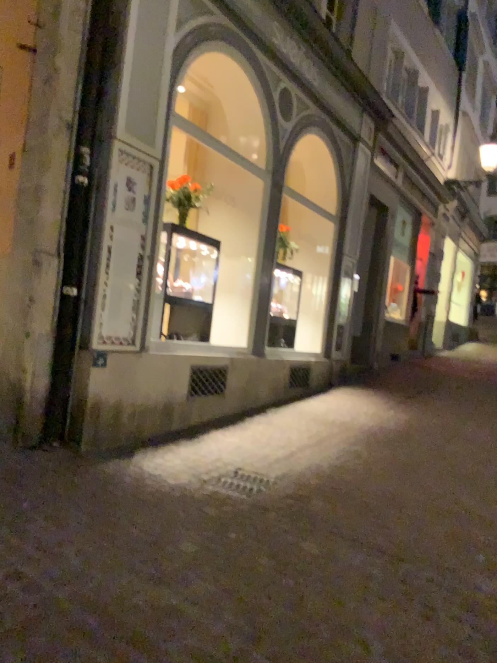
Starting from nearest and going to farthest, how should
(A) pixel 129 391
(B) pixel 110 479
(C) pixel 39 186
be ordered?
(B) pixel 110 479
(C) pixel 39 186
(A) pixel 129 391

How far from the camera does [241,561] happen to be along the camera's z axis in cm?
261

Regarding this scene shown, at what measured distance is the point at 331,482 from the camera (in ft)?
13.0

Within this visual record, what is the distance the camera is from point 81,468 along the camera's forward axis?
3.64 metres

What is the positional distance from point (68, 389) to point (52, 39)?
2.66 meters

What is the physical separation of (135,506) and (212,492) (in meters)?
0.57

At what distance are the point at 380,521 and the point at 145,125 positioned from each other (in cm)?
338

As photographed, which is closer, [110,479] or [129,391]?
[110,479]

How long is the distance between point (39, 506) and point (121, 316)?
1937mm

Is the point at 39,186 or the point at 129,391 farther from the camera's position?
the point at 129,391

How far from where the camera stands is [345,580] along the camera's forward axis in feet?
8.42

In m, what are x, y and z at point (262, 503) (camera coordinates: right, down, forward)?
(0.09, 1.04, 3.43)

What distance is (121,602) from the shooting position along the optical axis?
2.16 metres

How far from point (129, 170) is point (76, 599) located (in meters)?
3.30

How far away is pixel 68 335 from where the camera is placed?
4.27 metres

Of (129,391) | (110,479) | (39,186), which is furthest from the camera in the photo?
(129,391)

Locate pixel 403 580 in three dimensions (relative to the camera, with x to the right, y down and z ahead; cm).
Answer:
(73, 117, 265)

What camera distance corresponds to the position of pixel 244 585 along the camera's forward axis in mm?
2399

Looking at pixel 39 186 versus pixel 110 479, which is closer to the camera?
pixel 110 479

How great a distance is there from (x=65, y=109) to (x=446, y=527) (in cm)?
389

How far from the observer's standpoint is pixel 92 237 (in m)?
4.24

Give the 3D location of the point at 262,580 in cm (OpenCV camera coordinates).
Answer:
(6, 108, 246)

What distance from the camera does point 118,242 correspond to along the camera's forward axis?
4500 mm
